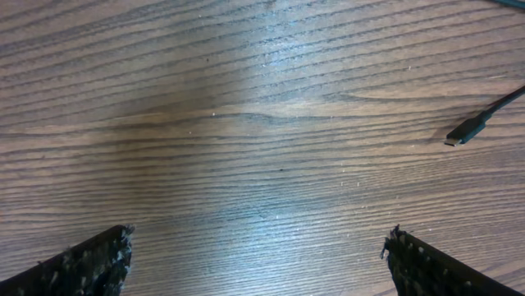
Q1. Shift needed to aim at the small plug located at (x=463, y=132), excluding any forward motion? Answer in inches.
A1. 5.6 to the right; 0.0 up

Q2. How far in the gripper's pointing direction does the small plug located at (x=463, y=132) lie beyond the fingertips? Answer in inches. Digits only.
A2. 4.0

